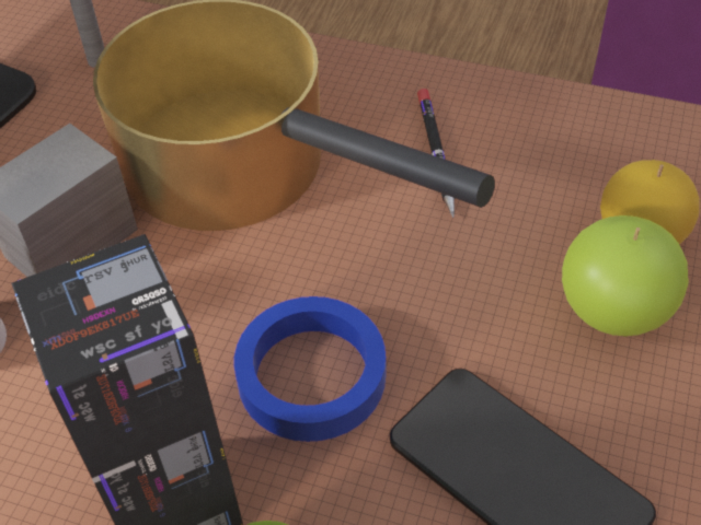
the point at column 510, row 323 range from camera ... 27.6 in
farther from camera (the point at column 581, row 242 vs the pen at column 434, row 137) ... The pen at column 434, row 137
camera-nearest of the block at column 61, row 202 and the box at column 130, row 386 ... The box
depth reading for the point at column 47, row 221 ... 27.1 in
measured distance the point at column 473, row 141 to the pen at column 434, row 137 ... 1.4 in
